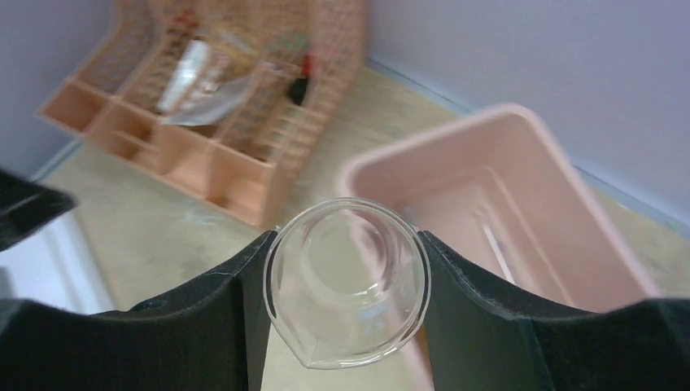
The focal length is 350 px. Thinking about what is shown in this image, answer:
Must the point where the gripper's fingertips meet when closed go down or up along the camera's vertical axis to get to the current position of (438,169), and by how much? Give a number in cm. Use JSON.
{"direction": "up", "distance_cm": 5.3}

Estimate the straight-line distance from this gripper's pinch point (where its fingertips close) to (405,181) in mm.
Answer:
278

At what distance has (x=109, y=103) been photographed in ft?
1.519

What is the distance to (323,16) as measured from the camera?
37.7cm

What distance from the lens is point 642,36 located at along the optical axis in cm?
31.7

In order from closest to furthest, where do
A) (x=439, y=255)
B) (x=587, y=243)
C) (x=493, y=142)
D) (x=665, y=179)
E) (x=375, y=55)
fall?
(x=439, y=255) → (x=587, y=243) → (x=493, y=142) → (x=665, y=179) → (x=375, y=55)

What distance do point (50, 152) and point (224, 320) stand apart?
0.668 metres

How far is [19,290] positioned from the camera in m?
0.446

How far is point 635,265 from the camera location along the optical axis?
294 millimetres

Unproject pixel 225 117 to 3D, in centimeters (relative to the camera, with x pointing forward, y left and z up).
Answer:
(43.7, 15.6, 10.4)

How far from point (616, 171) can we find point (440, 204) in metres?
0.235

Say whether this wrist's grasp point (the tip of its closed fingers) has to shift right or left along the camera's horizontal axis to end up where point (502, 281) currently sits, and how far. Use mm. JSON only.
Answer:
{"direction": "right", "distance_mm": 41}

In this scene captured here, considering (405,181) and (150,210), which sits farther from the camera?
(150,210)

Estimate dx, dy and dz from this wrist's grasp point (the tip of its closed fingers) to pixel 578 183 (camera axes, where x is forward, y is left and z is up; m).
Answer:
(0.173, -0.210, 0.031)

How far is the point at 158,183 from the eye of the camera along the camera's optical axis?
0.508 metres

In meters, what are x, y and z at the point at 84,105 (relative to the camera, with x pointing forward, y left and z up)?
(0.499, 0.383, 0.137)

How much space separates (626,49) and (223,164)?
454mm

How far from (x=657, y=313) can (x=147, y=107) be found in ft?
1.912

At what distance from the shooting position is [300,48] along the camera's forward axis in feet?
1.758

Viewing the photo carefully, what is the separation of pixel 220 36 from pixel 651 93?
53.6cm

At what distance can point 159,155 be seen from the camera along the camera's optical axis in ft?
1.503

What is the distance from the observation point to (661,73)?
0.332 meters

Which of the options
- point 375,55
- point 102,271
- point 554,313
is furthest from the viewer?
point 375,55

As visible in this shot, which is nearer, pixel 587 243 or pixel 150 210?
pixel 587 243

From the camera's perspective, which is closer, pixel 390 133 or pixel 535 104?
pixel 535 104

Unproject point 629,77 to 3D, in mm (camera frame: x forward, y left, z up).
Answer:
(353, -281, 125)

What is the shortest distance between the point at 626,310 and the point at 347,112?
520mm
